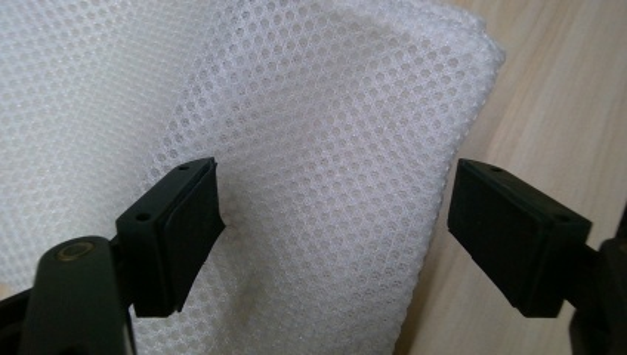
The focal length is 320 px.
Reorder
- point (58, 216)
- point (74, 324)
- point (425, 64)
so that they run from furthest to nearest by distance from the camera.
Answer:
point (58, 216) → point (425, 64) → point (74, 324)

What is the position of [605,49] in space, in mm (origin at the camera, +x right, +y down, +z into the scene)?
(121, -53, 132)

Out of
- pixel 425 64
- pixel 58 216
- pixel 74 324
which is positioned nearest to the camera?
pixel 74 324

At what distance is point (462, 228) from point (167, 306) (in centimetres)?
7.8

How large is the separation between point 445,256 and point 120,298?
10.9cm

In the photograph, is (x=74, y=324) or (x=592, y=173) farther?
(x=592, y=173)

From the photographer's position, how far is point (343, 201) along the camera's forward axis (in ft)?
0.356

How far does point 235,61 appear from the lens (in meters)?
0.117

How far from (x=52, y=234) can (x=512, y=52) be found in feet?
0.649

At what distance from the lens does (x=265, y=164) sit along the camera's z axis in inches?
4.44

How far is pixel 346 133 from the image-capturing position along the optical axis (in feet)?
0.362

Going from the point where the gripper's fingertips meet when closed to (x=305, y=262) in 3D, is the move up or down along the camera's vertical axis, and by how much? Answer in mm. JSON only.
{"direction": "down", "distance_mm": 26}

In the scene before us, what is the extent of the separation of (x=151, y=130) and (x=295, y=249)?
7.0cm

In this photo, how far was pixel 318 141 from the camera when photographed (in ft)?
0.368

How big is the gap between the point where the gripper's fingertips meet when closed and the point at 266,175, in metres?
0.026

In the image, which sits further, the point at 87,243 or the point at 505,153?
the point at 505,153

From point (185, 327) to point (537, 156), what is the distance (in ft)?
0.480

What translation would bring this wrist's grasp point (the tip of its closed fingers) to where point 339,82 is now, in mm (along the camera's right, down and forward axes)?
(-1, -35, 1)

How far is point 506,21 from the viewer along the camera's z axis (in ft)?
0.446

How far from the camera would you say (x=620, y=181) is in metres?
0.124

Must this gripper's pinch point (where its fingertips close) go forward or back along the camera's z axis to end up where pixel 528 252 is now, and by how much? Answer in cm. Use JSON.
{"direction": "back", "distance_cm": 4.3}

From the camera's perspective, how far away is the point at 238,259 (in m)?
0.109

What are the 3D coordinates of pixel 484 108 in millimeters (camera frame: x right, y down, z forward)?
(70, -28, 131)

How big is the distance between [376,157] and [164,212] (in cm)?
6.7

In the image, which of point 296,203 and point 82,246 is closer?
point 82,246

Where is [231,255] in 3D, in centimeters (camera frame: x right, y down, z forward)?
(-2.8, 2.6, 10.9)

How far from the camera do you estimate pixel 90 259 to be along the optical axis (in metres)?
0.064
